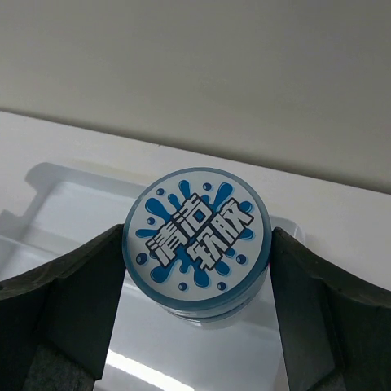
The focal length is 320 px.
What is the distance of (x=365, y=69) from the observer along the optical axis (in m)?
0.181

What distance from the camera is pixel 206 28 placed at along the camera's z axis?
0.198 m

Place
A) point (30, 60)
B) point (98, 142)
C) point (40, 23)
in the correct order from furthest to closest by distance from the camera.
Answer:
1. point (98, 142)
2. point (30, 60)
3. point (40, 23)

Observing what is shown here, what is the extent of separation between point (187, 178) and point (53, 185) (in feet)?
0.793

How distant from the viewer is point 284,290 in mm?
114

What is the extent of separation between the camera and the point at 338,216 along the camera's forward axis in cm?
26.8

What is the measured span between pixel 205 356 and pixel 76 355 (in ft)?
0.539

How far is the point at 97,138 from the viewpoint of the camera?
1.198ft

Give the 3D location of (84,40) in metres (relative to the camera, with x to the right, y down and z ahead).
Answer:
(-0.086, -0.121, 0.251)

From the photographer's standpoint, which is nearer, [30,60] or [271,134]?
[271,134]

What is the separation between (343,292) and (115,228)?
0.319 ft

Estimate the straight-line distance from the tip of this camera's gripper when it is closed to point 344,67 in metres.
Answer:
0.134

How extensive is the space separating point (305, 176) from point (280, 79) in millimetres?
112

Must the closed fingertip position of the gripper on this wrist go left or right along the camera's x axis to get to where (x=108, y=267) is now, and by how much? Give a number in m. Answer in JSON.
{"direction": "left", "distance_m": 0.034}

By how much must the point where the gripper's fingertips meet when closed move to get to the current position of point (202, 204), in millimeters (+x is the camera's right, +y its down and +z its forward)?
(2, -14, -12)

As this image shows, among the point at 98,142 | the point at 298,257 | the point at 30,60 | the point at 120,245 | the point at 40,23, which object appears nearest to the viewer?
the point at 298,257

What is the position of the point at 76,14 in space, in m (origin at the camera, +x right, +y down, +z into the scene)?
(-0.084, -0.129, 0.228)

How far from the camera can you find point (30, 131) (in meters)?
0.390

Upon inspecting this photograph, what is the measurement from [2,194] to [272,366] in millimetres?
316

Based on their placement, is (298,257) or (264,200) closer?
(298,257)

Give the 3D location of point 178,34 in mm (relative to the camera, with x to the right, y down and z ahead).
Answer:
(-12, -107, 211)

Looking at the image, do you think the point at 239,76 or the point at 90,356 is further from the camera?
the point at 239,76

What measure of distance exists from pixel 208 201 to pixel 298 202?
167mm

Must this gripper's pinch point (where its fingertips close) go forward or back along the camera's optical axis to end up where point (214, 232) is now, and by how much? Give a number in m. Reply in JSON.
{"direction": "back", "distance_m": 0.018}

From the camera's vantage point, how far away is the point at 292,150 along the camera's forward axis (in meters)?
0.278

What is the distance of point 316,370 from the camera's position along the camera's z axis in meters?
0.078

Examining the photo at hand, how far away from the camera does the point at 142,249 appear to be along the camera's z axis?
5.18 inches
